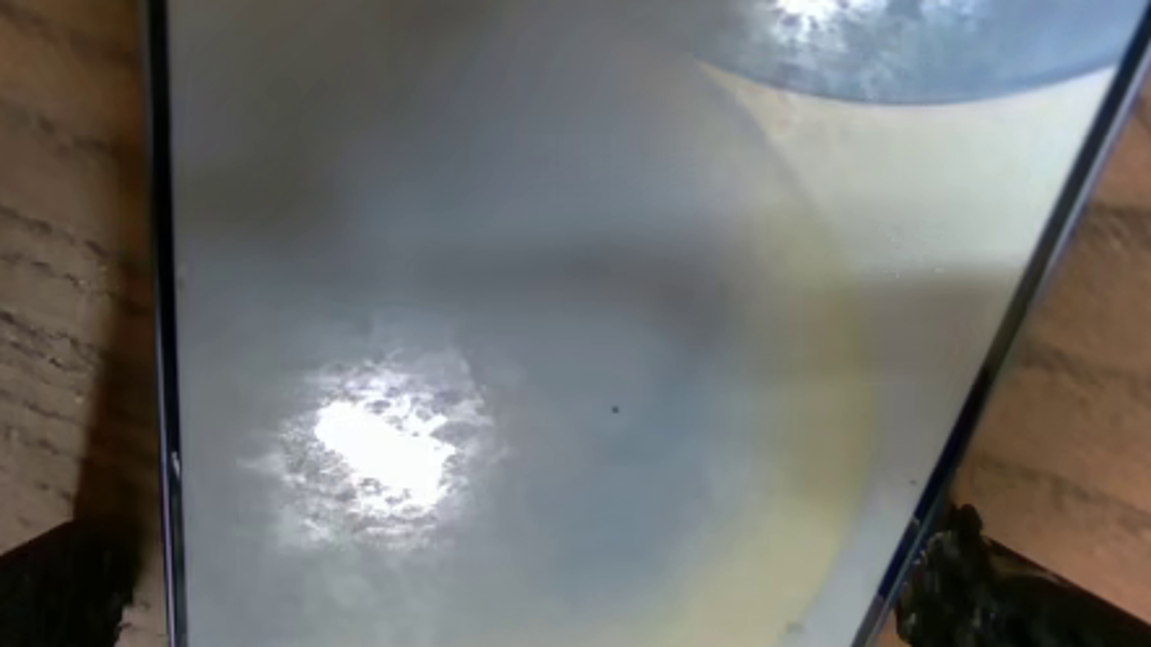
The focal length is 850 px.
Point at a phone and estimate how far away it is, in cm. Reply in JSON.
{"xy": [645, 79], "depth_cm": 7.2}
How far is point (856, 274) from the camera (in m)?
0.08
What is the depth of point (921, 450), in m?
0.09
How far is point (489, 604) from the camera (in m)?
0.10
